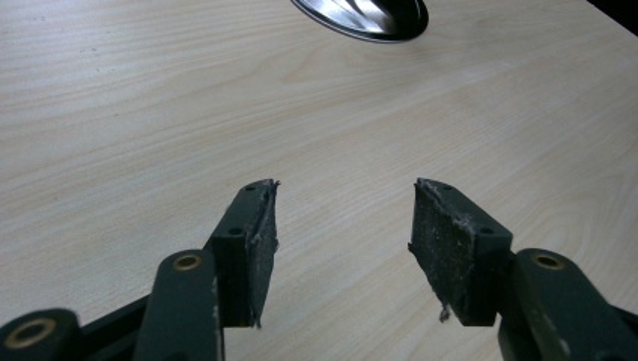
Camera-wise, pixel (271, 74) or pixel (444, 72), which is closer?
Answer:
Pixel (271, 74).
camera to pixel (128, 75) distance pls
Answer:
Approx. 7.3in.
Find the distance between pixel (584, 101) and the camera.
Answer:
Approx. 12.8in.
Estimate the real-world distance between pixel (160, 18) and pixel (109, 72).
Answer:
Approx. 2.4in.
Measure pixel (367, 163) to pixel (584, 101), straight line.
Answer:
Approx. 10.9in.
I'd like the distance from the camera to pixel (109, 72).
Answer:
Approx. 7.2in.
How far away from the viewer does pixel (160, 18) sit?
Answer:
Approx. 8.6in.
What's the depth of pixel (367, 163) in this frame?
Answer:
Approx. 7.9in.
